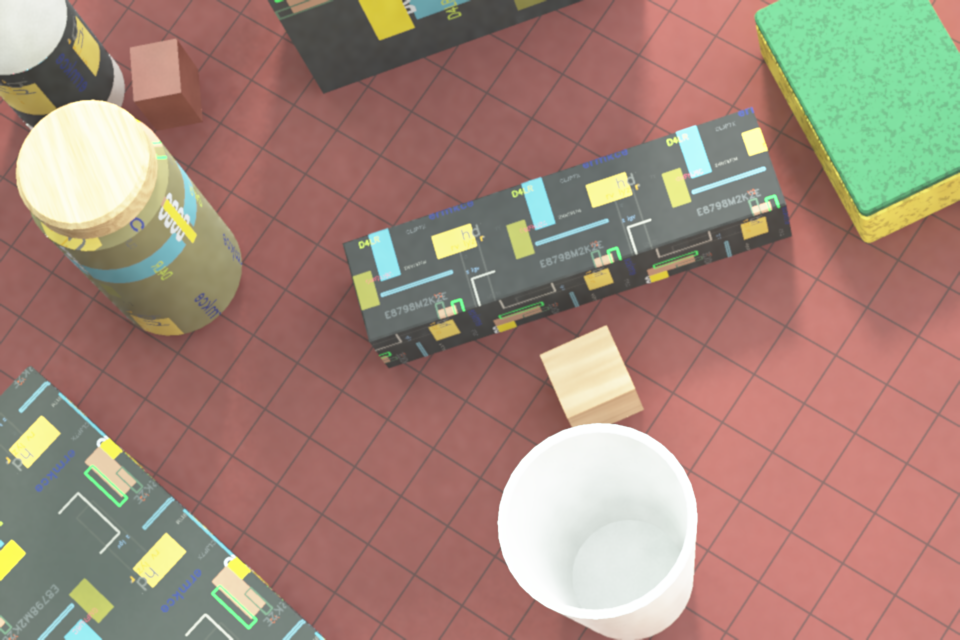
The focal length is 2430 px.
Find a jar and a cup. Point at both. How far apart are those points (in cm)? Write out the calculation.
Jar: at (128, 217), depth ~ 97.3 cm
Cup: at (602, 530), depth ~ 102.0 cm
Difference across the image ~ 23.1 cm
Depth difference = 102.0 - 97.3 = 4.7 cm
Total distance = sqrt(difference across the image**2 + depth difference**2) = sqrt(23.1**2 + 4.7**2) = 23.6 cm
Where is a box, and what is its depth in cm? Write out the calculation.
Position in the image: (568, 239)
Edge pixels: (360, 308), (774, 170)
Size in pixels = sqrt((774 - 360)**2 + (308 - 170)**2) = 436 px
True size ~ 18.4 cm
Depth = focal length * true size / size in pixels = 2430 * 18.4 / 436 = 102.6 cm
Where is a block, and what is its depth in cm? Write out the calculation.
Position in the image: (166, 84)
Edge pixels: (158, 42), (173, 127)
Size in pixels = sqrt((173 - 158)**2 + (127 - 42)**2) = 86 px
True size ~ 4.1 cm
Depth = focal length * true size / size in pixels = 2430 * 4.1 / 86 = 115.8 cm
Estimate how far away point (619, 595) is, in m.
1.010
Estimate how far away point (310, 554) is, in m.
1.045
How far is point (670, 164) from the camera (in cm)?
103.0
